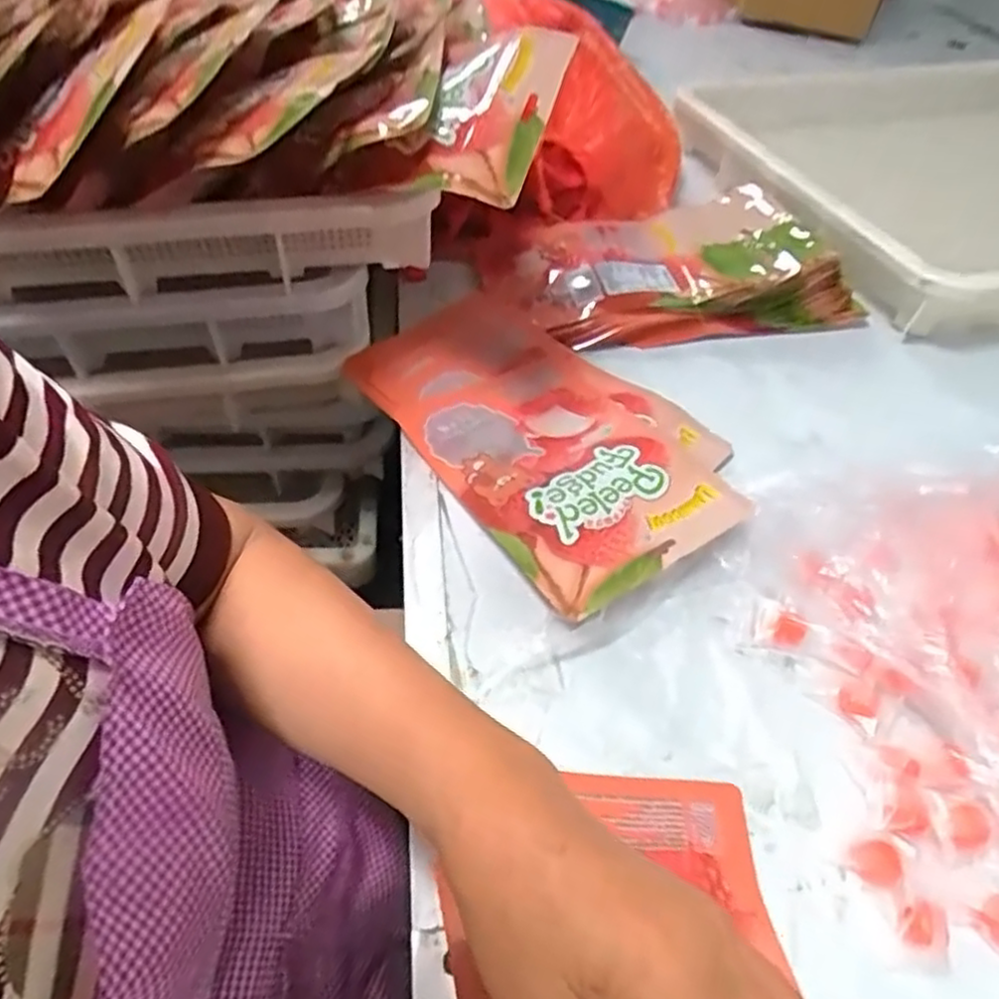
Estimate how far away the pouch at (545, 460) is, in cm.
51.1
